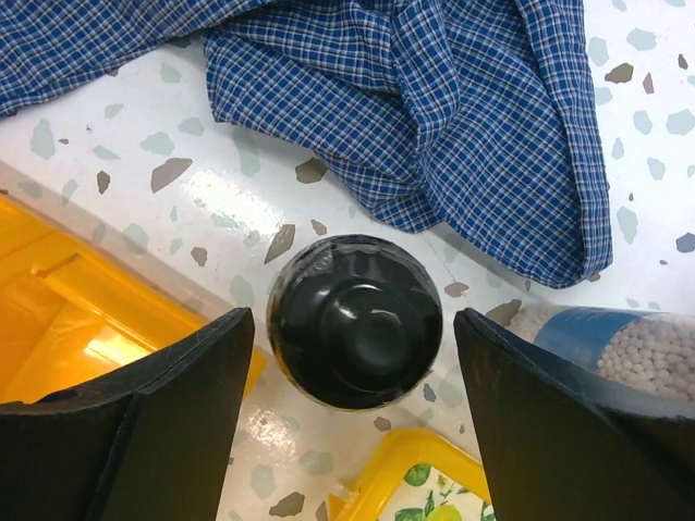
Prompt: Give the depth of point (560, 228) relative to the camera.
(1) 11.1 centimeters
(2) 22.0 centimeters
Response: 2

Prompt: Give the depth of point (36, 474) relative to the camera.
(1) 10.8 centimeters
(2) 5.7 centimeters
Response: 2

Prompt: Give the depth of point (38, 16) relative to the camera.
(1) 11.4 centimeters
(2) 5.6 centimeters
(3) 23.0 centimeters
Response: 3

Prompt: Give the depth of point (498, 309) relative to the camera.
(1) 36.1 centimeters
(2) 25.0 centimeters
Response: 2

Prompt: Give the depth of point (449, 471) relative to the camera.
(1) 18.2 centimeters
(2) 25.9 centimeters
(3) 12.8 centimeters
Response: 1

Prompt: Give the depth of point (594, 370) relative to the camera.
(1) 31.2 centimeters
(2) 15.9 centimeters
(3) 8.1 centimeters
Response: 2

